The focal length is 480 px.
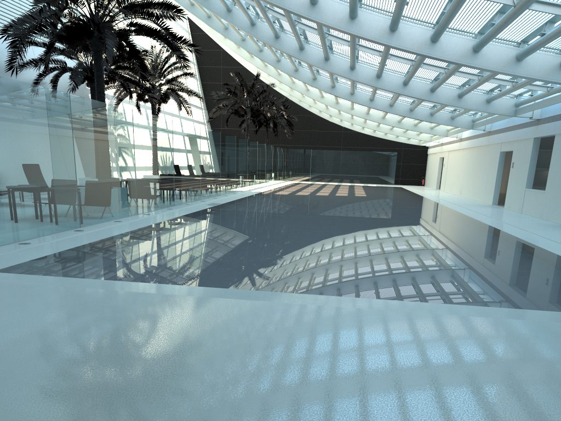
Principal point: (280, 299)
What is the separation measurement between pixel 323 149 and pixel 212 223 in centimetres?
3174

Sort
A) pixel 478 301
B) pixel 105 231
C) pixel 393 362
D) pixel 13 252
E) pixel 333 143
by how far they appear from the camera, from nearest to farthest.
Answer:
pixel 393 362
pixel 478 301
pixel 13 252
pixel 105 231
pixel 333 143

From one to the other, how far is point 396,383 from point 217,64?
42943 millimetres

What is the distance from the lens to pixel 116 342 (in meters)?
3.94

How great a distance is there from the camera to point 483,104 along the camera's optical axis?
16384 mm

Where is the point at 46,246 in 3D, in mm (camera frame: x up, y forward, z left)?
(887, 8073, 3949)

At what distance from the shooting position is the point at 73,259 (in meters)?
7.29

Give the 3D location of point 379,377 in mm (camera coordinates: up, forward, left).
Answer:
(-565, 3460, -716)

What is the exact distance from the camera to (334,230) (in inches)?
452

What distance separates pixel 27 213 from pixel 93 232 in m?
1.49

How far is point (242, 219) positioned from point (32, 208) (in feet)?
18.5

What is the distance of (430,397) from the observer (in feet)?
10.5

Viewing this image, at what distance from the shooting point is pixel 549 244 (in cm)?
1039

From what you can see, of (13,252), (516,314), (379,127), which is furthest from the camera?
(379,127)

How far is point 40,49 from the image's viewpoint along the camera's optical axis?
63.6ft

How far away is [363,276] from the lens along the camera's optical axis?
6.84m

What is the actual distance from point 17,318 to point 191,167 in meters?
13.4

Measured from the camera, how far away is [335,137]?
40.8 m

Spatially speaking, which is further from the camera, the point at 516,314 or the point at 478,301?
the point at 478,301

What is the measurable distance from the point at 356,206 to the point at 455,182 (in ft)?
44.5

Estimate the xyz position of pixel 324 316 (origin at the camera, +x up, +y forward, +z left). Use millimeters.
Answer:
(-172, 4804, -444)

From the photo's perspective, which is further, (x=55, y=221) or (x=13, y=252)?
(x=55, y=221)

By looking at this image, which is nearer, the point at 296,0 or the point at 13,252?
the point at 13,252
